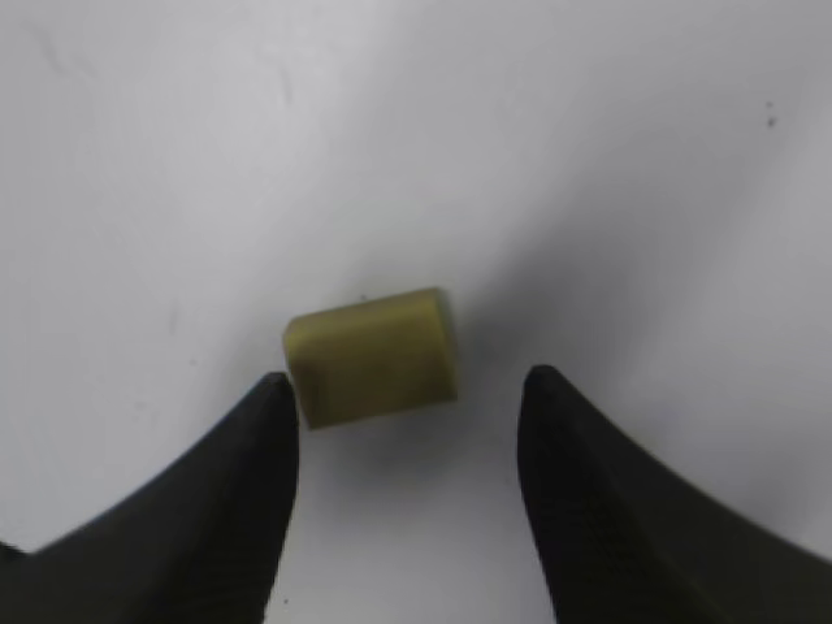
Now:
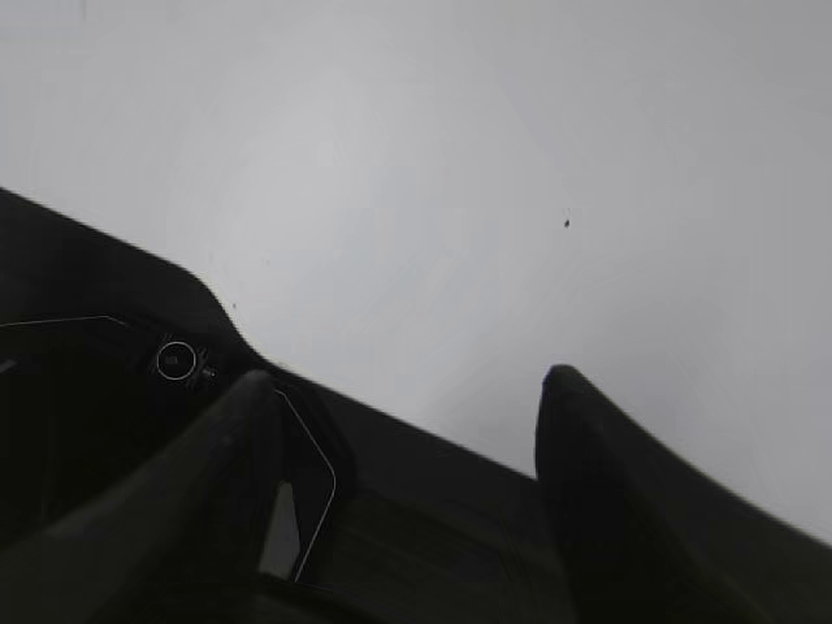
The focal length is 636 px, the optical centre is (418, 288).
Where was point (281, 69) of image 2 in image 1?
[317, 269]
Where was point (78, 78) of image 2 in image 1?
out of view
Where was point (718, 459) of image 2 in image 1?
out of view
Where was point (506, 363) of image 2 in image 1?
out of view
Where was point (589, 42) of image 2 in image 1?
out of view
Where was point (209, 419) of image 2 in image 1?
on the gripper
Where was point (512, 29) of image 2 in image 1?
out of view
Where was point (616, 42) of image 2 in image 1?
out of view
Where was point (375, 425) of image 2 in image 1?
out of view
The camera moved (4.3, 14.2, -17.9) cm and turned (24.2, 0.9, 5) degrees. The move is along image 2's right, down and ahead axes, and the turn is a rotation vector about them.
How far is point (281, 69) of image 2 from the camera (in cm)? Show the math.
Match in image 1: (317, 269)
Lens distortion: small
With the camera's turn undone = (317, 269) rotated by (-24.2, -0.9, -5) degrees = (309, 562)
Parallax in y = 562 - 69 = 493 px
Pixels from centre = 562 - 288 = 274 px
Depth = (focal length * move down - pixels from centre * move ahead) / parallax = (636 * 14.2 - 274 * (-17.9)) / 493 = (9031.2 - (-4904.6)) / 493 = 13935.8 / 493 = 28.3 cm
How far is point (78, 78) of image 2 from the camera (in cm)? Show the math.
Match in image 1: out of view, so can't triangulate
Estimated depth: about 28.1 cm
